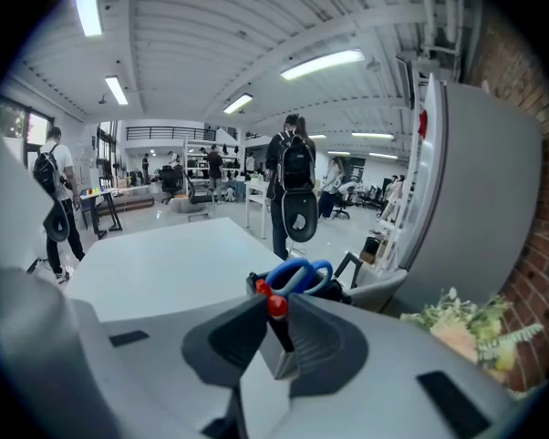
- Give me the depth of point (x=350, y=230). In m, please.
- approx. 2.72 meters
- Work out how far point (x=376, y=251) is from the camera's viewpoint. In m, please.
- approx. 1.68 meters
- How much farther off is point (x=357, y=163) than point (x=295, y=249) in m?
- approx. 2.52 meters
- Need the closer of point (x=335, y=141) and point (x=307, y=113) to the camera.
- point (x=307, y=113)
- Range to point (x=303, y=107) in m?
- approx. 3.15 meters
